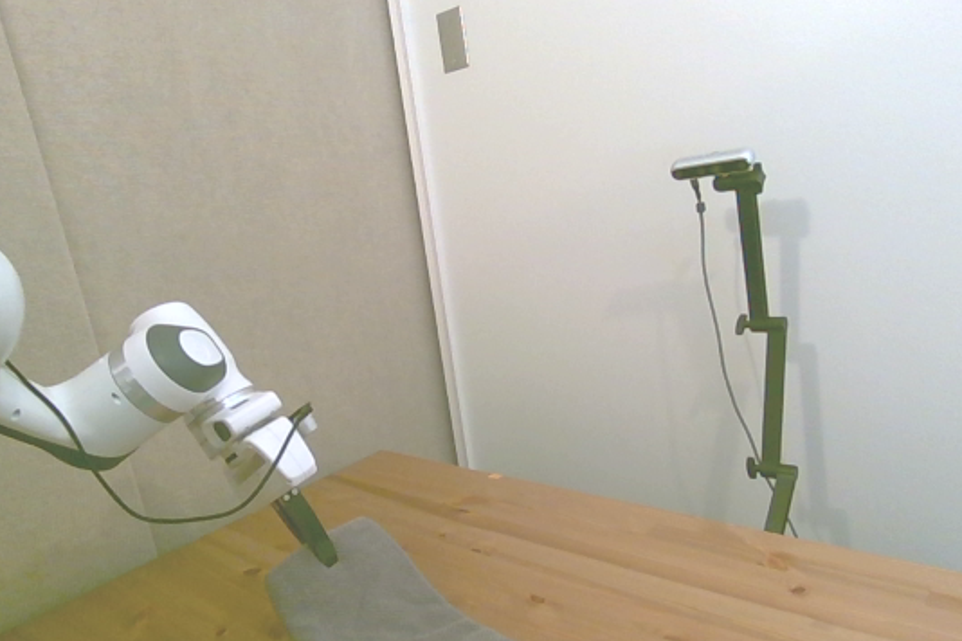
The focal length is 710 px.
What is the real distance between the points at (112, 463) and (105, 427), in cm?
5.6
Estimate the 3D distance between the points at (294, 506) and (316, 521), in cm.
3.2
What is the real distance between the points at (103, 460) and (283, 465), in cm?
18.1
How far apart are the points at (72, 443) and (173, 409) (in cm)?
9.9
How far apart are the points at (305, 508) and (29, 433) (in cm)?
28.8
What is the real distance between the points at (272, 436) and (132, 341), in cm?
16.7
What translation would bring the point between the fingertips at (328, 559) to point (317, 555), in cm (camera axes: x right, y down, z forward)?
-1.0, -0.7, -1.2
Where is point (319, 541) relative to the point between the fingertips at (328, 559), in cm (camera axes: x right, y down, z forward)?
-0.8, -2.4, -1.0
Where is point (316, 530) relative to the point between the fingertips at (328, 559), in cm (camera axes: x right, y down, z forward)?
-1.2, -3.6, -1.1
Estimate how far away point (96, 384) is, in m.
0.707
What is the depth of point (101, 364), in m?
0.716
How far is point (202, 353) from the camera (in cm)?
74.5
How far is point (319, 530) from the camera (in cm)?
83.3
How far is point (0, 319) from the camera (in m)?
0.527
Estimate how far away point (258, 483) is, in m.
0.825
